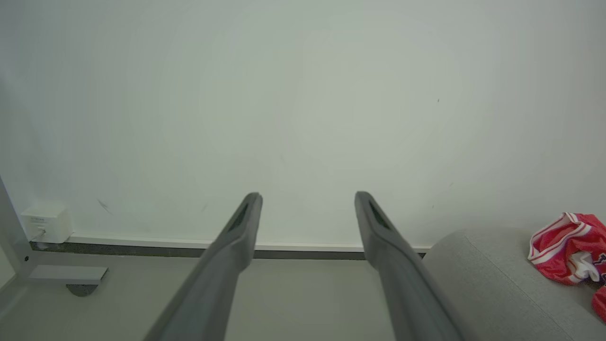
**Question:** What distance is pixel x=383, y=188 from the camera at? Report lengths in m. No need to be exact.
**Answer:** Around 0.74 m

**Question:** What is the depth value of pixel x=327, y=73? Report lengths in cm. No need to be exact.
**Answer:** Around 56 cm

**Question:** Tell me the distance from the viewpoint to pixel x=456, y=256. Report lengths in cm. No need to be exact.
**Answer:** Around 54 cm

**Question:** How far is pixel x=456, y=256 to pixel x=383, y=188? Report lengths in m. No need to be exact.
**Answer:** Around 0.28 m

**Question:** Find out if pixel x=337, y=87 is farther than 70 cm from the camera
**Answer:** No

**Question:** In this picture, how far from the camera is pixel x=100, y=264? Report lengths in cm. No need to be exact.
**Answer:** Around 65 cm

